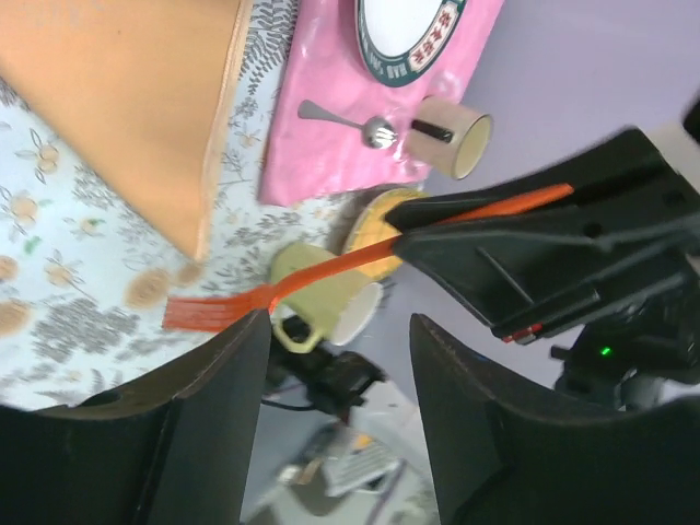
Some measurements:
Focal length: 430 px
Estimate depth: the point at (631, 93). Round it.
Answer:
Around 0.58 metres
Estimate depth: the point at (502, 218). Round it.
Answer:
Around 0.17 metres
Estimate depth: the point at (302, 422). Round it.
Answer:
Around 0.87 metres
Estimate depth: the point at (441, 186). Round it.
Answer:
Around 0.75 metres
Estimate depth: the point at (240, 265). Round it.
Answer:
Around 0.45 metres
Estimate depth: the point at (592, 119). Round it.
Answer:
Around 0.61 metres
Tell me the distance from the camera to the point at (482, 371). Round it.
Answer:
Around 0.09 metres
